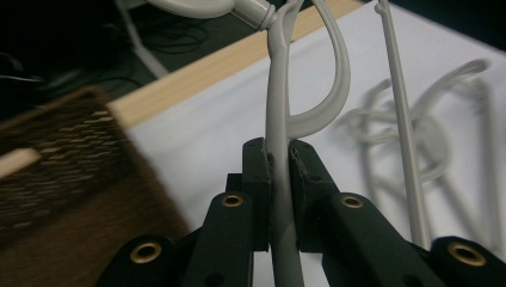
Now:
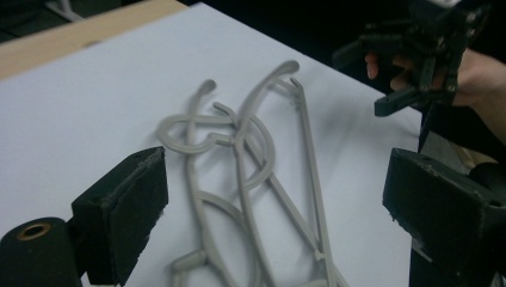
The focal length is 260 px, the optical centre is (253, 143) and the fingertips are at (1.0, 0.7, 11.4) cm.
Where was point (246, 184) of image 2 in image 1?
[419, 176]
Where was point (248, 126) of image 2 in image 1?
[423, 125]
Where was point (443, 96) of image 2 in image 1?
out of view
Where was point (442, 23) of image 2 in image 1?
out of view
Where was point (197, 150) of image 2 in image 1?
[375, 140]
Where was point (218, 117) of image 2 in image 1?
[392, 114]
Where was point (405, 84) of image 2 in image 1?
out of view
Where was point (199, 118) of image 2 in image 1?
[375, 114]
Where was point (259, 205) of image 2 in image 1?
[429, 196]
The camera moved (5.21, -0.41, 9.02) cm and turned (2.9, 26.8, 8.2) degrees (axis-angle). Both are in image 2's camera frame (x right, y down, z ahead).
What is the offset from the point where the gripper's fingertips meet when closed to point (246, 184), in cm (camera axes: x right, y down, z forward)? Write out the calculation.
Match in image 1: (419, 176)
Lens distortion: small
Without the rotation = (419, 176) rotated by (-2.9, -26.8, -8.2) degrees = (283, 171)
Shift in x = 283 - 246 = 37 px
Pixels from centre = 283 - 253 = 30 px
Depth = (focal length * move right - pixels from centre * move ahead) / shift = (260 * 5.21 - 30 * 9.02) / 37 = (1354.6 - 270.6) / 37 = 1084 / 37 = 29.3 cm
Right of the camera = (x - centre x) * depth / focal length = (246 - 253) * 29.3 / 260 = -0.8 cm
Down from the camera = (y - centre y) * depth / focal length = (184 - 143) * 29.3 / 260 = 4.6 cm
From the fingertips = (right, down, depth) - fingertips = (-0.8, 4.6, 29.3) - (1.0, 0.7, 11.4) = (-1.8, 3.9, 17.9) cm
Between the fingers? no
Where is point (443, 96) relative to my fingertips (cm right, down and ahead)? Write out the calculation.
Match in image 1: out of view, so can't triangulate
Depth: about 26.6 cm
Right of the camera: about 19.7 cm
Down from the camera: about -4.9 cm
From the fingertips = (right, down, depth) - fingertips = (19.7, -4.9, 26.6) - (1.0, 0.7, 11.4) = (18.7, -5.6, 15.2) cm
Between the fingers? no
